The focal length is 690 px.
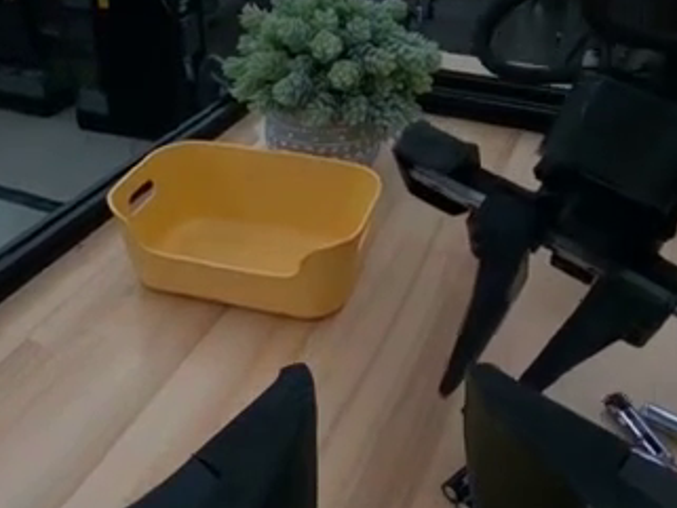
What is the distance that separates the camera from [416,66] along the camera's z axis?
487 mm

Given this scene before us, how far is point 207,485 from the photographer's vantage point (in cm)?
6.7

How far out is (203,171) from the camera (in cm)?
46.8

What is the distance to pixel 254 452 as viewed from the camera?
74 millimetres

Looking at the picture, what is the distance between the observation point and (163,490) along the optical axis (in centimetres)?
6.6

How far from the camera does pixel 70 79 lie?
266.8 centimetres

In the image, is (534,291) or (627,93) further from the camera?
(534,291)

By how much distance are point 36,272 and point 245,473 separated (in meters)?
0.410

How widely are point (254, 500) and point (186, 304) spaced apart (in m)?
0.360

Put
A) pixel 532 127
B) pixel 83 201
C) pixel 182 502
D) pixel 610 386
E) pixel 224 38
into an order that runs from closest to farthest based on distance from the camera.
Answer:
pixel 182 502, pixel 610 386, pixel 83 201, pixel 532 127, pixel 224 38

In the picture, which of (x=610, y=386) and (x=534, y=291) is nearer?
(x=610, y=386)

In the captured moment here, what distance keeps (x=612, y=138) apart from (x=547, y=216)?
0.058 metres

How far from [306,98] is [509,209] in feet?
0.730

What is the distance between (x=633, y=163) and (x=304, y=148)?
0.970ft

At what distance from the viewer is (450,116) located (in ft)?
2.167

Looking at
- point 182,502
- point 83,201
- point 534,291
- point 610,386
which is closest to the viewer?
point 182,502

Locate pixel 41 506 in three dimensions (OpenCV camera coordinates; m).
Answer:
(-0.131, 0.112, 0.292)

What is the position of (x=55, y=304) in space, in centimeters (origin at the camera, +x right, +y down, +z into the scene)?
(-17.2, 3.1, 40.9)

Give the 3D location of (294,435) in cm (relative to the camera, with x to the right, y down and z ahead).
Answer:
(-0.5, 2.1, 8.0)

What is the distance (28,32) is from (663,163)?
2784 mm

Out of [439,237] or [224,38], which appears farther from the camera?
[224,38]

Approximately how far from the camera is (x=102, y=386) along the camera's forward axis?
354 mm

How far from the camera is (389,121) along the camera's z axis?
48.5 cm
